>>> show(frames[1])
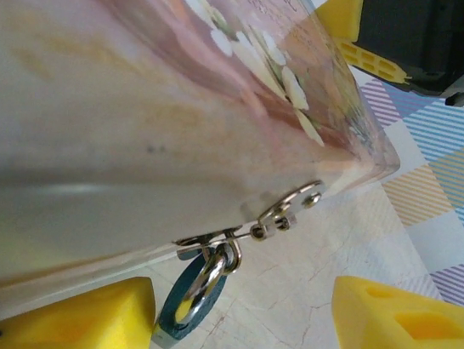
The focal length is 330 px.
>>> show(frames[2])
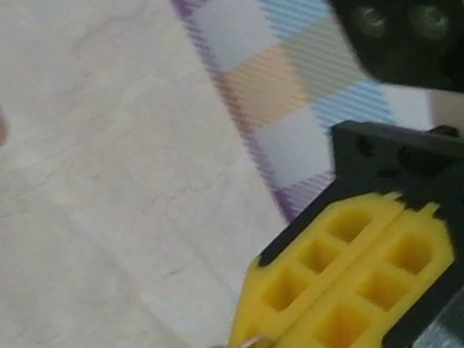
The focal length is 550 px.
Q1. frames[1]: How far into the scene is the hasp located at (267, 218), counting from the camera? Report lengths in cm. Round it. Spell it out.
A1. eight centimetres

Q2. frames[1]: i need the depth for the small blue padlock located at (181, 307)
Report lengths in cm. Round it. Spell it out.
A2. nine centimetres

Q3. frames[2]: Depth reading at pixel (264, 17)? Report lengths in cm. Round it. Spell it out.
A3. sixty-nine centimetres

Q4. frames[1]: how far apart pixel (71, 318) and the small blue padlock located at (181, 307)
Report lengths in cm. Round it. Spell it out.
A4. three centimetres

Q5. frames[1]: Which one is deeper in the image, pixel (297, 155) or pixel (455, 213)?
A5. pixel (455, 213)

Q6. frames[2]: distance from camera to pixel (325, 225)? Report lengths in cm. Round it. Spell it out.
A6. fourteen centimetres

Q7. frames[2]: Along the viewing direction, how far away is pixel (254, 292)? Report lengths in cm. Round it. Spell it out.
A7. fourteen centimetres

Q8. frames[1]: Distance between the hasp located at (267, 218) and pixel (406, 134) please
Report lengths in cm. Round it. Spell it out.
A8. fifty-eight centimetres

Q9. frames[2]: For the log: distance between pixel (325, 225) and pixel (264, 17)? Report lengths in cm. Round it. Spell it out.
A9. fifty-nine centimetres

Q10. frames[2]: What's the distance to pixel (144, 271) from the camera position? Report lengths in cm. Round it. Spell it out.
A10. forty-seven centimetres

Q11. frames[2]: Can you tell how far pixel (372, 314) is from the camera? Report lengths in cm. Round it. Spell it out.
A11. twelve centimetres

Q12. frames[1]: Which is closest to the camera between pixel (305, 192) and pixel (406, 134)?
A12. pixel (305, 192)

